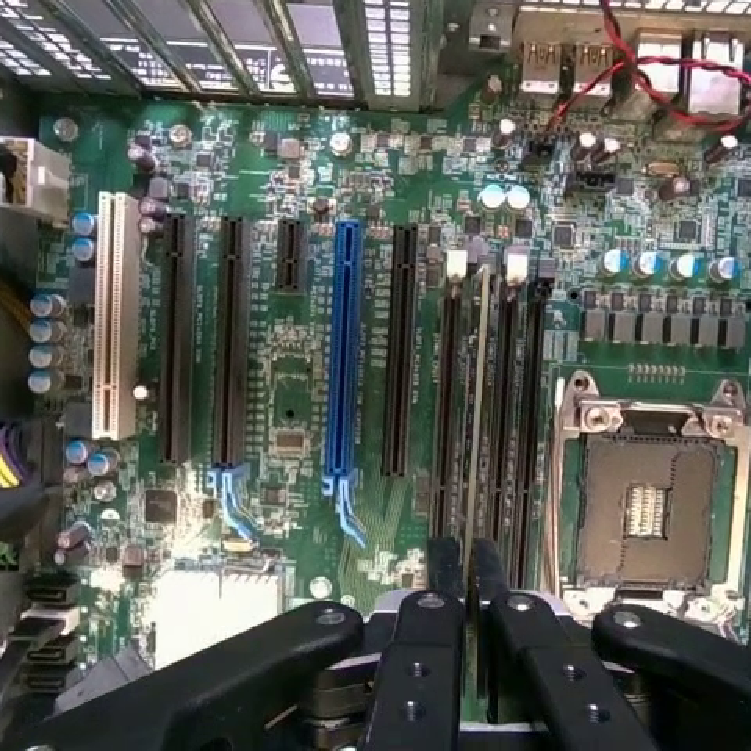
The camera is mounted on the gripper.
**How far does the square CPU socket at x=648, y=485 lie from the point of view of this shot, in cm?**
23.1cm from the camera.

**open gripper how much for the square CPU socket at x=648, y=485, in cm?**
Looks like 4.9cm.

